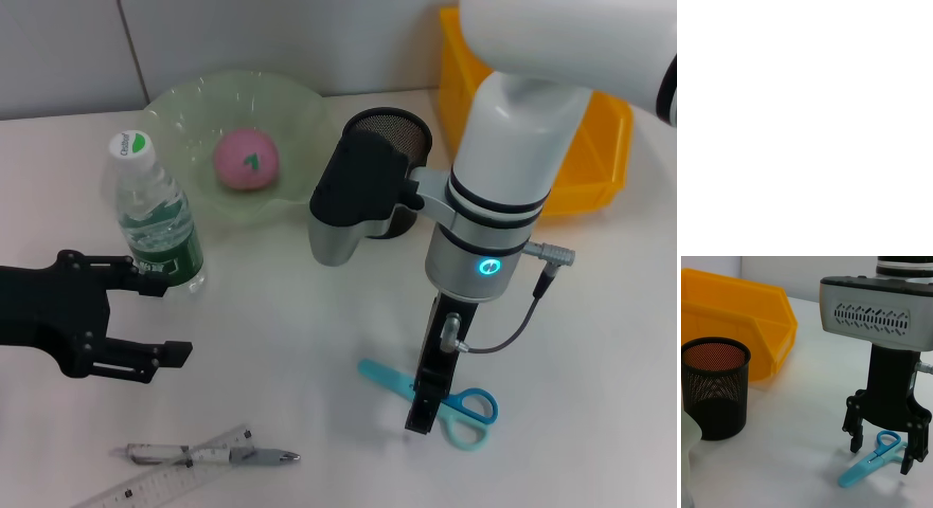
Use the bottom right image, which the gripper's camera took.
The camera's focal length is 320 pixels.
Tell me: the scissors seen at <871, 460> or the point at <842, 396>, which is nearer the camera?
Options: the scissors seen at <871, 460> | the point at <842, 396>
the scissors seen at <871, 460>
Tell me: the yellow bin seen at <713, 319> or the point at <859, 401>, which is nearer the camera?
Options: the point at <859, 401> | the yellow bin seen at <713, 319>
the point at <859, 401>
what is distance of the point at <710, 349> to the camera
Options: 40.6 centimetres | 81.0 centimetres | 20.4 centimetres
40.6 centimetres
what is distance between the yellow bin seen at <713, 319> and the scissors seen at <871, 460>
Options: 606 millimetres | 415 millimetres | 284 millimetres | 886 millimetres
284 millimetres
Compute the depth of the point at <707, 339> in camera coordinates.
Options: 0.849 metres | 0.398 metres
0.398 metres
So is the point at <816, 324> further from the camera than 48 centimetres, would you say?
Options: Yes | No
Yes
